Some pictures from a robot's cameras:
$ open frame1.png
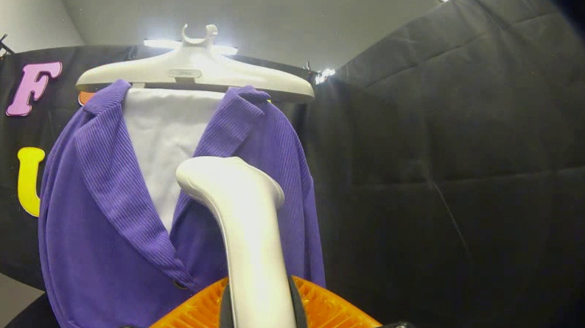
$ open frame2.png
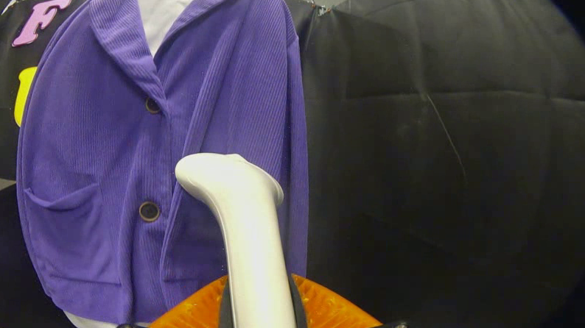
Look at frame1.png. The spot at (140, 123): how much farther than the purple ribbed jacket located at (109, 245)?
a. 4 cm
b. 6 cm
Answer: b.
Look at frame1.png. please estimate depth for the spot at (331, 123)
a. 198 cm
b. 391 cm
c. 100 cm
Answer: c.
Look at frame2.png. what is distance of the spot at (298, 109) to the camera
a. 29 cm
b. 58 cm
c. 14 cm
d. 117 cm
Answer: a.
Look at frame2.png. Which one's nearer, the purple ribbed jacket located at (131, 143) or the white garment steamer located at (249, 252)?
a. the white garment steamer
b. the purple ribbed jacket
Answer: a.
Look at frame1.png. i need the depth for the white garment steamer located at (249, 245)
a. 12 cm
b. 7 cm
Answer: a.
